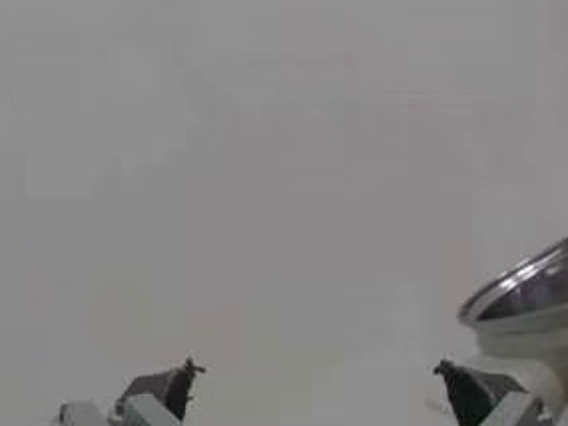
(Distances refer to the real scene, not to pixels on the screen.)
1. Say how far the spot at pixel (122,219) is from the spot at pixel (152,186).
45mm
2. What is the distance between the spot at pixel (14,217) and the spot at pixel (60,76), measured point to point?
148mm
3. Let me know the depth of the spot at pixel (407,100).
684mm
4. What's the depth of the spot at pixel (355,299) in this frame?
664mm
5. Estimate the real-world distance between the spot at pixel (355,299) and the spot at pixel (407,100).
213mm
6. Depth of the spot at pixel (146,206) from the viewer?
656mm
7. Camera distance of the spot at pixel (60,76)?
658mm
